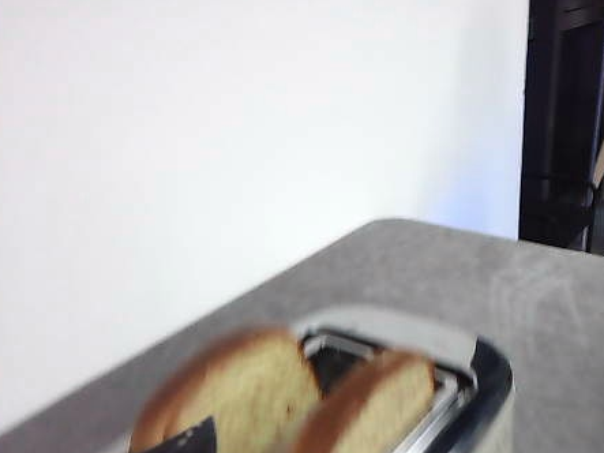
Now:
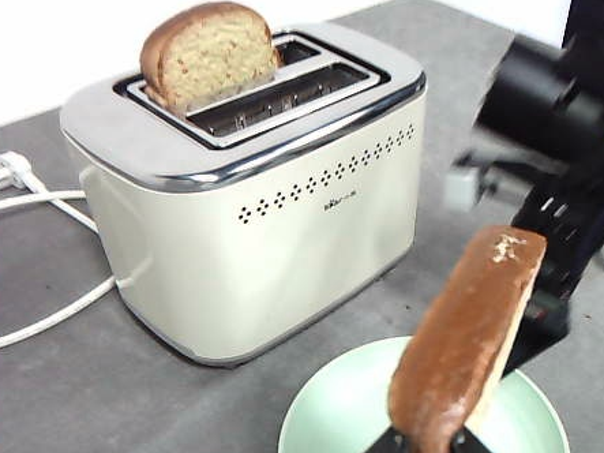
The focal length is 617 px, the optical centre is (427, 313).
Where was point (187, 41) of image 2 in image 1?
[201, 401]
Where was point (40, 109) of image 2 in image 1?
out of view
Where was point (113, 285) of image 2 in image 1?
out of view
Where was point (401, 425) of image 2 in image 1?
moved
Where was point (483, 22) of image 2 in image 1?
[463, 233]
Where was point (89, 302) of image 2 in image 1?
out of view
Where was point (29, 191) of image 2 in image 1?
out of view
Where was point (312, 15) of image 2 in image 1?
[287, 258]
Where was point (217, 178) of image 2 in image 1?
out of view
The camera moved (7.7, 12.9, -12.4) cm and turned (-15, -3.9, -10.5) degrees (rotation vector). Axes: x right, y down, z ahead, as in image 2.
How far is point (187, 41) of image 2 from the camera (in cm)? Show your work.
Same point in image 1: (201, 401)
Lens distortion: small
Without the rotation = (201, 401) rotated by (15, 3.9, 10.5) degrees = (249, 201)
Parallax in y = 201 - 41 = 160 px
Pixels from centre = 201 - 313 = -112 px
Depth = (focal length * move down - pixels from centre * move ahead) / parallax = (617 * 12.9 - (-112) * (-12.4)) / 160 = (7959.3 - 1388.8) / 160 = 6570.5 / 160 = 41.1 cm
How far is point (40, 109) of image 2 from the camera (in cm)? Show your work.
Same point in image 1: out of view, so can't triangulate
Depth by eye ~ 73.6 cm
